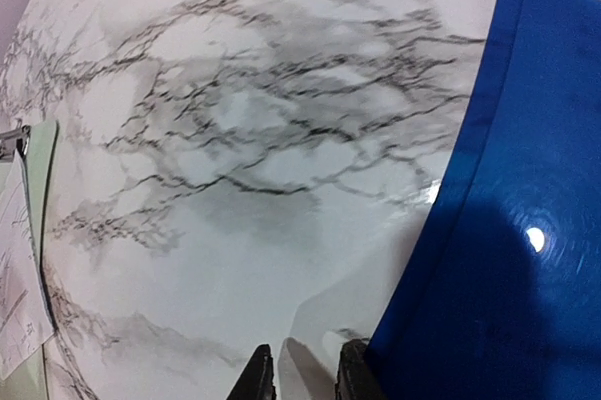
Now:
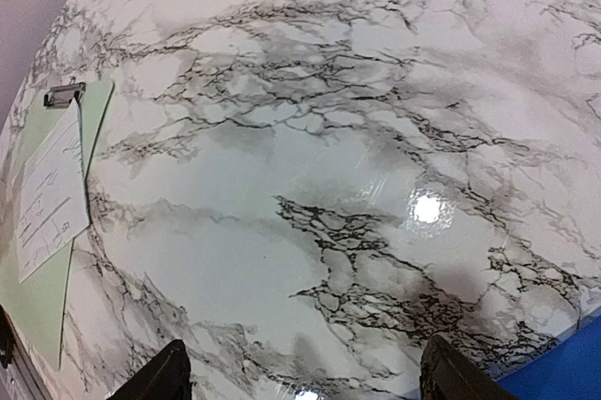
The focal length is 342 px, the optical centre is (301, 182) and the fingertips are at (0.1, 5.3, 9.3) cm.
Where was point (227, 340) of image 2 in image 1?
out of view
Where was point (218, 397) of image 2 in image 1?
out of view
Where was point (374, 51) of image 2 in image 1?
[486, 28]
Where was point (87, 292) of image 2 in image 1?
out of view
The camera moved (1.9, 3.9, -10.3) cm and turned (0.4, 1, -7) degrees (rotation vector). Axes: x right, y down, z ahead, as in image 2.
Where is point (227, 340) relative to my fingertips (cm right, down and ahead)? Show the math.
Same point in image 1: out of view, so can't triangulate
Depth ≈ 19.2 cm
Right of the camera ≈ -4.6 cm
Down from the camera ≈ 9.7 cm
Offset = (right, down, depth) − fingertips = (-4.6, 9.7, 19.2) − (0.1, 5.3, 9.3) = (-4.7, 4.4, 9.9) cm
Between the fingers? no
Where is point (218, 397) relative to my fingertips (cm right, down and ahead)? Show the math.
Same point in image 1: out of view, so can't triangulate
Depth ≈ 18.6 cm
Right of the camera ≈ -5.4 cm
Down from the camera ≈ 13.9 cm
Offset = (right, down, depth) − fingertips = (-5.4, 13.9, 18.6) − (0.1, 5.3, 9.3) = (-5.5, 8.6, 9.3) cm
Between the fingers? no
